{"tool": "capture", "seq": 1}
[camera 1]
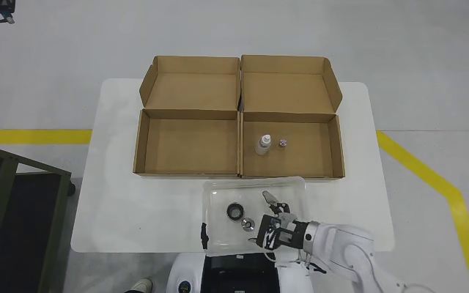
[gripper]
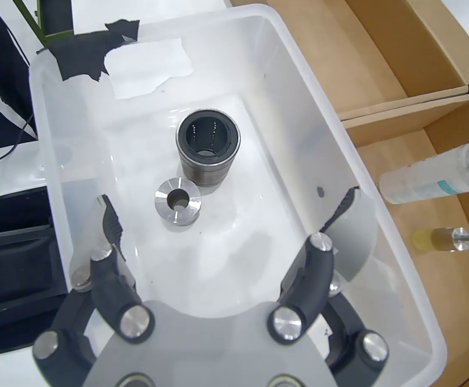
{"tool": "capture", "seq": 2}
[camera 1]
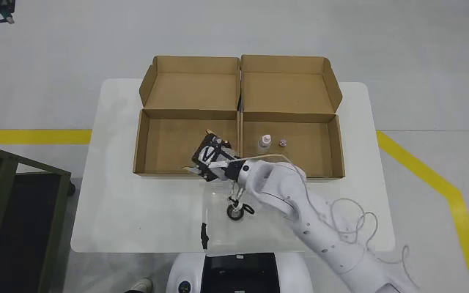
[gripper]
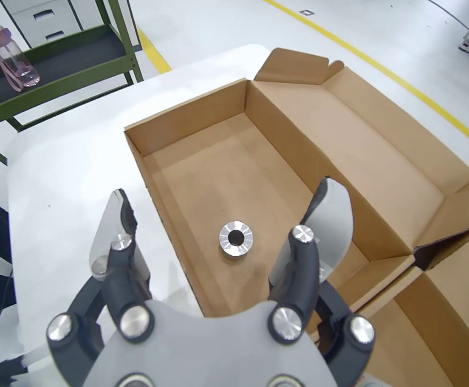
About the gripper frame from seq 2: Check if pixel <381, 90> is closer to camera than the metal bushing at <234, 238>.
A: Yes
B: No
B
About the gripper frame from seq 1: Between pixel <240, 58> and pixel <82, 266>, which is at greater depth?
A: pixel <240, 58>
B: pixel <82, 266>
A
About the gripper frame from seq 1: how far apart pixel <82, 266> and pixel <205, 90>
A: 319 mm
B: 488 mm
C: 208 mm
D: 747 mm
C
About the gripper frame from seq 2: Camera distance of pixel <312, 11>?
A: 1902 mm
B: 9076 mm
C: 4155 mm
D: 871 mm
A
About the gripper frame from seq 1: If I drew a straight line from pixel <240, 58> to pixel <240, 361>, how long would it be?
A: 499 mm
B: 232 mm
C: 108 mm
B
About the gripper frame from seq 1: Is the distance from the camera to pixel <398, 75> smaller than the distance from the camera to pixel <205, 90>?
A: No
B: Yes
A
